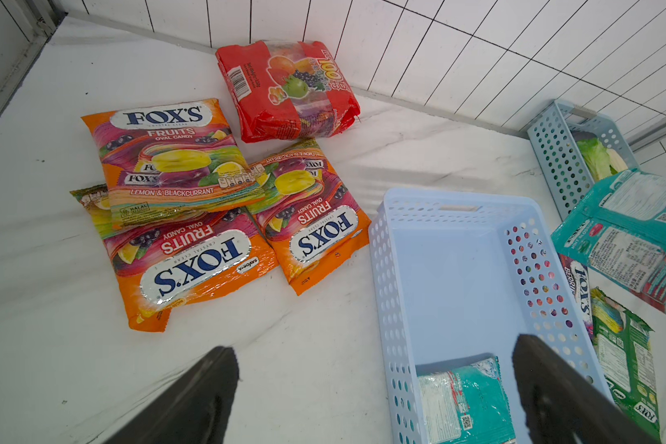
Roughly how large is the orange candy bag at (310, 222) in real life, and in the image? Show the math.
True size ≈ 15.5 cm
Edges: (266, 158), (339, 265)
Apparent size = √((339 - 266)² + (265 - 158)²) = 130 px
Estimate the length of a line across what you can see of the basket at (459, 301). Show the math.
True size ≈ 23.9 cm
Edges: (379, 325), (574, 301)
Apparent size = √((574 - 379)² + (325 - 301)²) = 196 px
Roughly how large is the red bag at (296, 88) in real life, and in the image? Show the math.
True size ≈ 15.7 cm
Edges: (231, 93), (348, 85)
Apparent size = √((348 - 231)² + (93 - 85)²) = 117 px
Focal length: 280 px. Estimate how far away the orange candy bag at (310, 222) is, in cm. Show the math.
Distance from the camera = focal length · true size / apparent size = 280 · 15.5 / 130 = 33.4 cm
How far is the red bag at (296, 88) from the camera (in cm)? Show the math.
Distance from the camera = focal length · true size / apparent size = 280 · 15.7 / 117 = 37.6 cm
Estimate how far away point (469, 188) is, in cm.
50.3
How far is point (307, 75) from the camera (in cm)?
38.6
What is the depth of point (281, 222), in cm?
32.3
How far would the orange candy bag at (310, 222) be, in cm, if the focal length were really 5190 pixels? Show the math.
Distance from the camera = focal length · true size / apparent size = 5190 · 15.5 / 130 = 618.8 cm
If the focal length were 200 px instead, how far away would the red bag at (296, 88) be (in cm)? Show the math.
Distance from the camera = focal length · true size / apparent size = 200 · 15.7 / 117 = 26.8 cm
